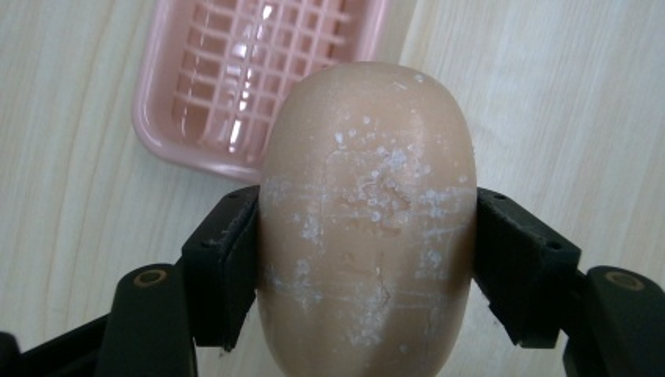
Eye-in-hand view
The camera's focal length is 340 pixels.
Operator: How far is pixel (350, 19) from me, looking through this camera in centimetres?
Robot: 14.9 cm
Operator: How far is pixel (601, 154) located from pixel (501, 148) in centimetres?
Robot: 4.6 cm
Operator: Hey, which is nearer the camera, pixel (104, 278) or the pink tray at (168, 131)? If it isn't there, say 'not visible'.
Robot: the pink tray at (168, 131)
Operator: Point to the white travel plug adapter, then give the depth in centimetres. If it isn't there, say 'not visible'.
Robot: not visible
